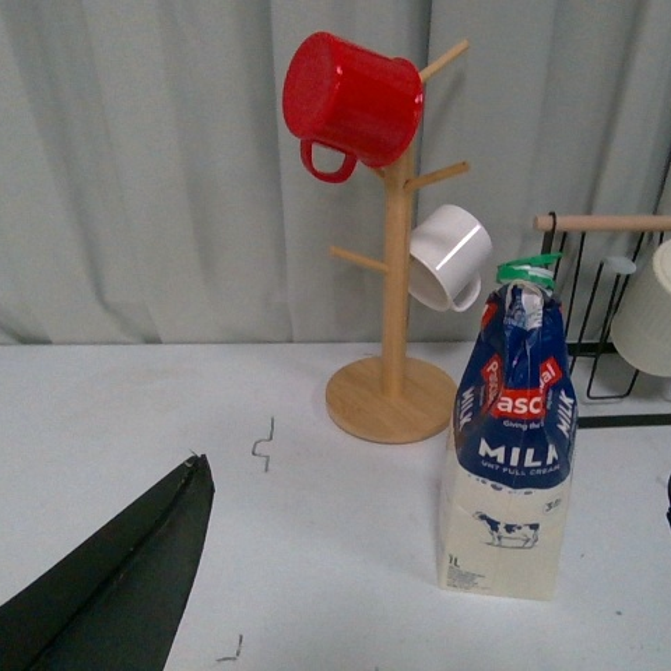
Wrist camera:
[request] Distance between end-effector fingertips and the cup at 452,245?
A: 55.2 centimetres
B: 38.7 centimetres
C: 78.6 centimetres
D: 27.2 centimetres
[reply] B: 38.7 centimetres
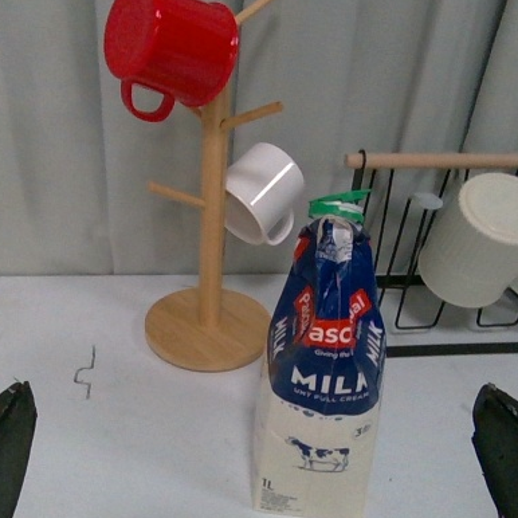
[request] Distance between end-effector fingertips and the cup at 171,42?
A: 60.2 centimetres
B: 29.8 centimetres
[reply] B: 29.8 centimetres
